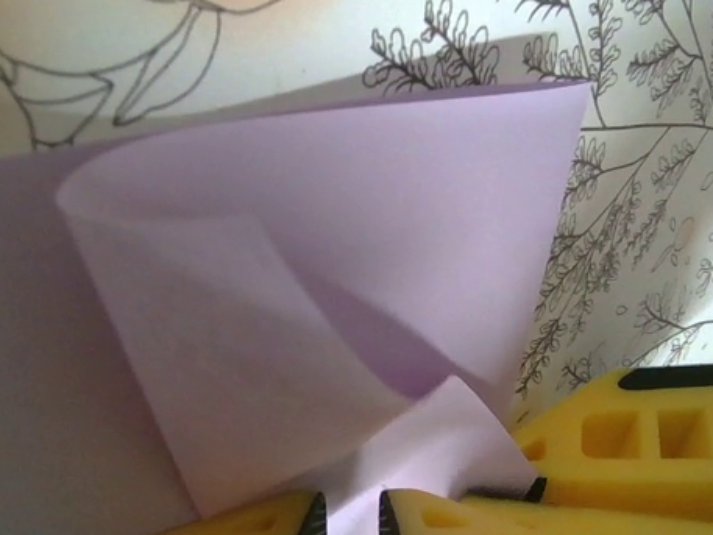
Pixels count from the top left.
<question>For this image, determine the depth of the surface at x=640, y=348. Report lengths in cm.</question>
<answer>16.1 cm</answer>
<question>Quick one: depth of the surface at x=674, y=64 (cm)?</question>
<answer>12.0 cm</answer>
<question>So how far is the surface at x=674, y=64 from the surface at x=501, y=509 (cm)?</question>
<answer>9.0 cm</answer>
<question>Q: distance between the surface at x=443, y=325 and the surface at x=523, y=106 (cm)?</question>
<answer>3.4 cm</answer>
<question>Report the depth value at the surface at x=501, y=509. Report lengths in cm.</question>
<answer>10.3 cm</answer>
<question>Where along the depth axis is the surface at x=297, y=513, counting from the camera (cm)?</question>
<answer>7.9 cm</answer>
